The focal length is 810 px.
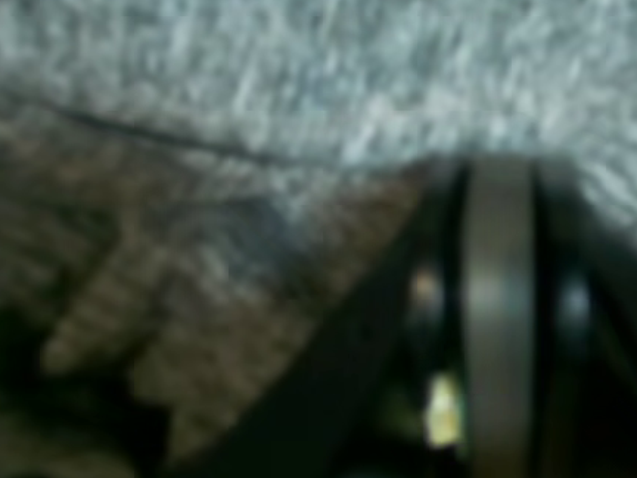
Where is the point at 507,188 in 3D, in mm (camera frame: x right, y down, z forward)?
(22, -6, 94)

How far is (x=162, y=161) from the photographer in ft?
0.378

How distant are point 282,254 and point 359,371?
0.036m

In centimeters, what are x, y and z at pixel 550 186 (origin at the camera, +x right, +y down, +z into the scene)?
(2.7, -0.6, 9.2)

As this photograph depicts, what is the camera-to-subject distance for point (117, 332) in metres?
0.108

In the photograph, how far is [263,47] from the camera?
0.113 m

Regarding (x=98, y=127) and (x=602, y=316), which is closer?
(x=602, y=316)

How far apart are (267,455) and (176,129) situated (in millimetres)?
60

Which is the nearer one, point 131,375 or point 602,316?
point 602,316

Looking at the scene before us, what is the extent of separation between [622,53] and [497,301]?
0.160 feet

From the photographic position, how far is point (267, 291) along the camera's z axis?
105mm

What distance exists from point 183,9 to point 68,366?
4.8 centimetres

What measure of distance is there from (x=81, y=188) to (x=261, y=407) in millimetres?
53

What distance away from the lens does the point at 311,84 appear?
0.376 feet

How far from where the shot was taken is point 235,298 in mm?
105

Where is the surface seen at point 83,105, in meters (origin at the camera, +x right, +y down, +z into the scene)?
(-0.030, -0.017, 0.117)

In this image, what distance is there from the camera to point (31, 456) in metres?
0.110

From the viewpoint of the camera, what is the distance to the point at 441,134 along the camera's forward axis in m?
0.115

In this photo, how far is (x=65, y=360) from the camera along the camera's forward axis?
0.110m
